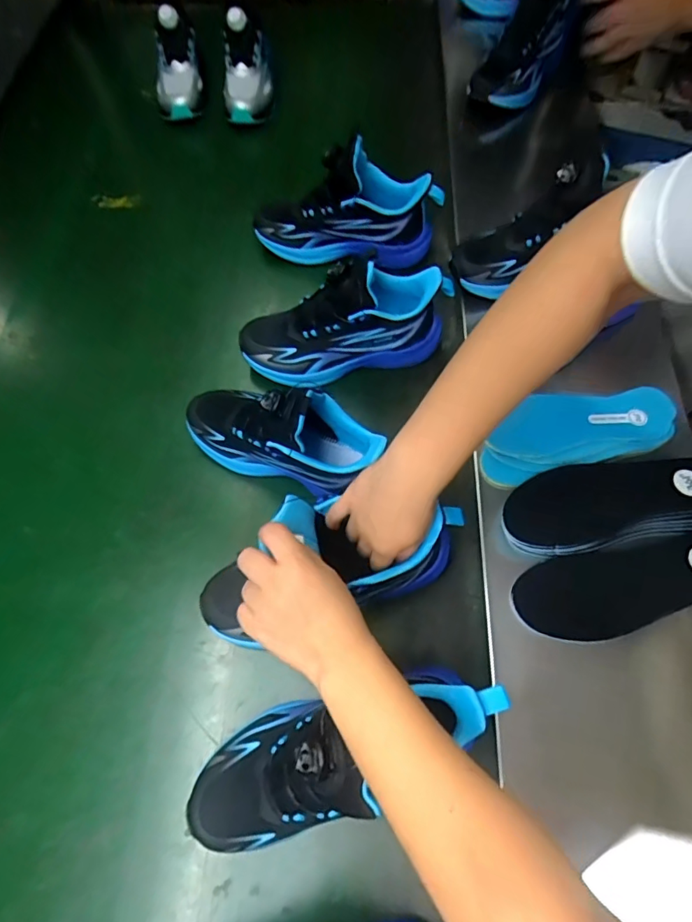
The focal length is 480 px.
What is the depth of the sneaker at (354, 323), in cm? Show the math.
Opposite edges: (238, 337), (438, 292)
Physical size parallel to the image plane ≈ 23.6 cm
Apparent size = √((438 - 238)² + (337 - 292)²) = 205 px
Depth = focal length × physical size / apparent size = 480 × 23.6 / 205 = 55.3 cm
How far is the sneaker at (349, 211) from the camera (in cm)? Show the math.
Opposite edges: (270, 206), (442, 206)
Physical size parallel to the image plane ≈ 22.7 cm
Apparent size = 442 - 270 = 172 px
Depth = focal length × physical size / apparent size = 480 × 22.7 / 172 = 63.3 cm
